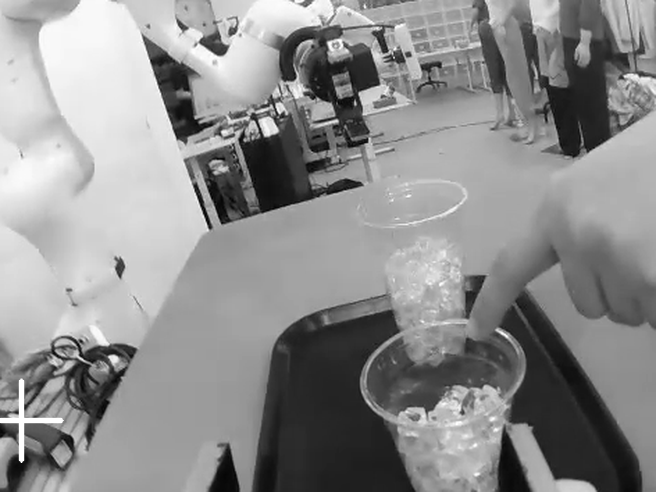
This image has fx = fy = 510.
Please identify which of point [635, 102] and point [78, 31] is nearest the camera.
Should be point [78, 31].

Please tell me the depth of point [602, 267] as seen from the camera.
The depth is 18 centimetres.

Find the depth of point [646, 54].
385 centimetres or so.

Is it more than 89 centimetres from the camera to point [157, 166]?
Yes.

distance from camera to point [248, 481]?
Around 35 centimetres.

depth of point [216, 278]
Close to 74 centimetres.

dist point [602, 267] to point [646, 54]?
I'd say 500 centimetres.

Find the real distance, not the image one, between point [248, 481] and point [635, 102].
353 centimetres or so.

